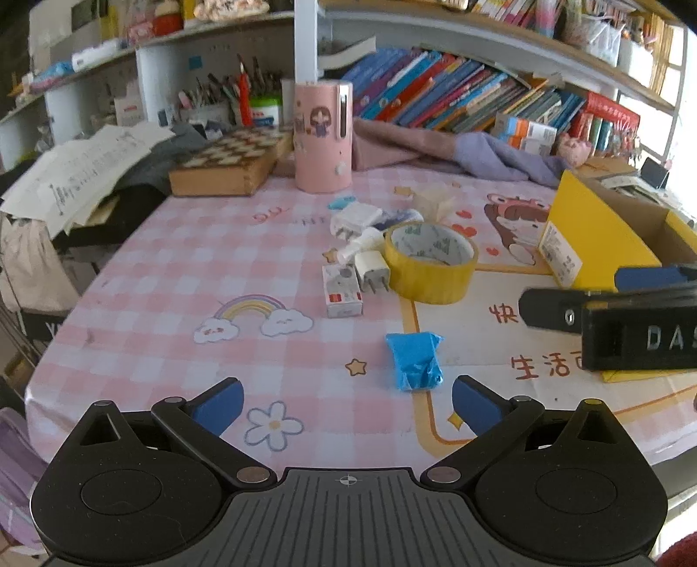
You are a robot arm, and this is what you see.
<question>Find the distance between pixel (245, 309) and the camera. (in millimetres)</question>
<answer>288 millimetres</answer>
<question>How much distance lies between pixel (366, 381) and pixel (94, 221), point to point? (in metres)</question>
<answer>0.499 metres</answer>
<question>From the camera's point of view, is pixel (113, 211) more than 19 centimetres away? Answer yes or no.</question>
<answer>yes</answer>
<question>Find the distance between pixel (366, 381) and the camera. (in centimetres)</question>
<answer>23.9 centimetres</answer>
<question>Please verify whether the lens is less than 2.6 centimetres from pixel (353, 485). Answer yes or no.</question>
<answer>no</answer>
